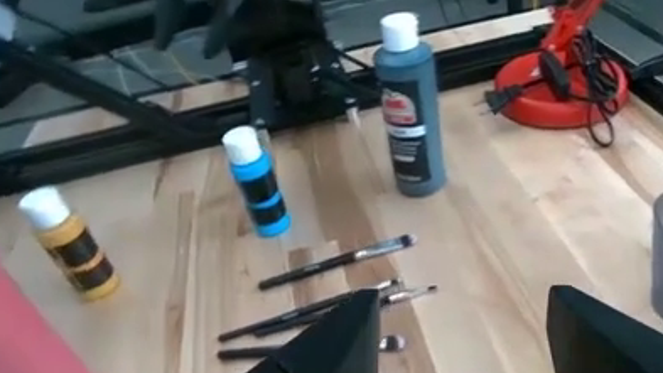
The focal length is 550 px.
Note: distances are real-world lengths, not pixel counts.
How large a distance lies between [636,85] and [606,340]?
59.8cm

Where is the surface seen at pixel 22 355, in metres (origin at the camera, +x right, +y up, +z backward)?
(-0.182, -0.102, -0.355)

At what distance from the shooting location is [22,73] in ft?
2.034

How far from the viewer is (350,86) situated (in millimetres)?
675

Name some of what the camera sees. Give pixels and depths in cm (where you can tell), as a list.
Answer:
- teal bottle (410, 103): 45.6 cm
- brushes (318, 304)

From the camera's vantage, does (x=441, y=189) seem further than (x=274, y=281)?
Yes

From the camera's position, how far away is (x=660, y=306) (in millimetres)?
341

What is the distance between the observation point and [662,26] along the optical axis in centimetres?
250.1

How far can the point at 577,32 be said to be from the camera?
564 mm

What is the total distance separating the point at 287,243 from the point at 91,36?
655 millimetres

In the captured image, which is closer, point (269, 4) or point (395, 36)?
point (395, 36)

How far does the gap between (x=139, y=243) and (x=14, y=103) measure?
135.25 inches

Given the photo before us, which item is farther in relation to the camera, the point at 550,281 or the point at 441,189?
the point at 441,189

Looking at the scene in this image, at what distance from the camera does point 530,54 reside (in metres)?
0.641

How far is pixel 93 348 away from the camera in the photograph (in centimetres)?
45.2

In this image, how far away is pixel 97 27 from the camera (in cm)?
97.4

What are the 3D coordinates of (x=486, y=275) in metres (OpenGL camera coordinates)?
(0.122, -0.070, -0.415)

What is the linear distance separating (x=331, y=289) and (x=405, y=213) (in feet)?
0.346
